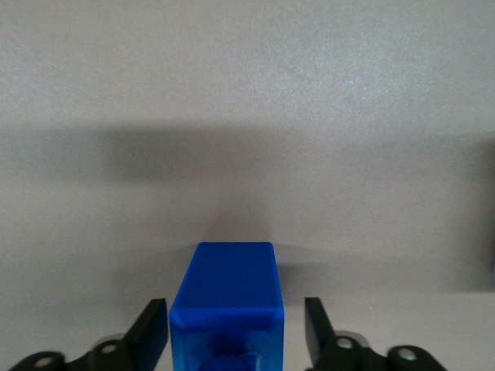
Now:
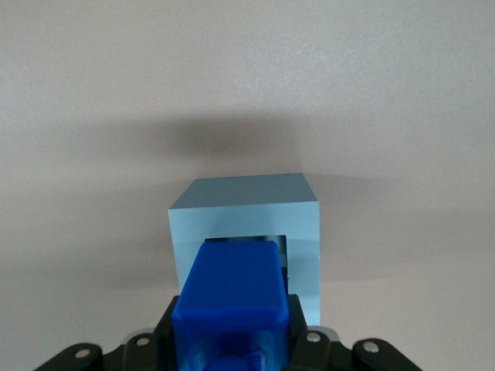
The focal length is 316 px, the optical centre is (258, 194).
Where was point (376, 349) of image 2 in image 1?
on the gripper
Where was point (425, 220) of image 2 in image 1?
out of view
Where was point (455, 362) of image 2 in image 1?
out of view
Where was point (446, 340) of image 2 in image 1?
out of view
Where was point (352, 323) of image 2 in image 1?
out of view
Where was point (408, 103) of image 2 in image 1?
out of view
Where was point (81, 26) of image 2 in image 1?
out of view
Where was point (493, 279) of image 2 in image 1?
out of view
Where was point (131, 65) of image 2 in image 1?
out of view
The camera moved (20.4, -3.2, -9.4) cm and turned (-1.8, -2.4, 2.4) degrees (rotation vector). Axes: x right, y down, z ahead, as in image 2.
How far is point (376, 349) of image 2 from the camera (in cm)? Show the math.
Same point in image 1: it moves with the camera, so can't triangulate
Depth ≈ 9.6 cm
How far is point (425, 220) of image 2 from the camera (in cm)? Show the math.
Same point in image 1: out of view, so can't triangulate
Depth ≈ 27.1 cm
